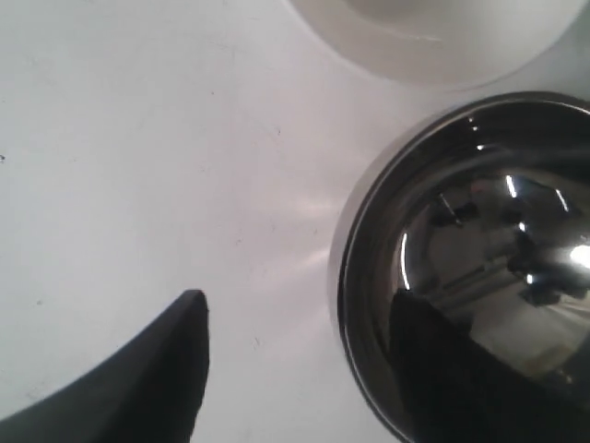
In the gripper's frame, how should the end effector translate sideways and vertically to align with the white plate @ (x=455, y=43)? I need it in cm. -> Right by 6.1 cm, then up by 6.7 cm.
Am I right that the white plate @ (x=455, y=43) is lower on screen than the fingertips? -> No.
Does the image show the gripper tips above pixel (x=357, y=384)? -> Yes.
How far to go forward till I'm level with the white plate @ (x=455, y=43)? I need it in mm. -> 88 mm.
